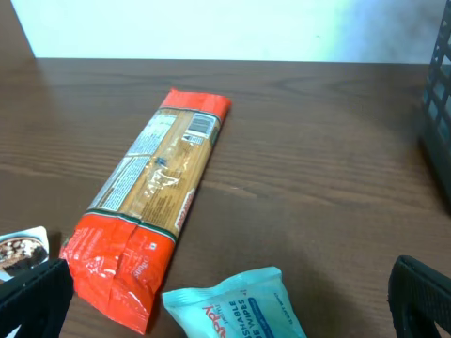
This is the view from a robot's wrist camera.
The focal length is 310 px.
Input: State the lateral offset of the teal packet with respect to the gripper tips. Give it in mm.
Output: Right 17mm
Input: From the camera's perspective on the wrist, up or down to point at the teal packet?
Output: Down
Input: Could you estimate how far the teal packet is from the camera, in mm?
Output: 181mm
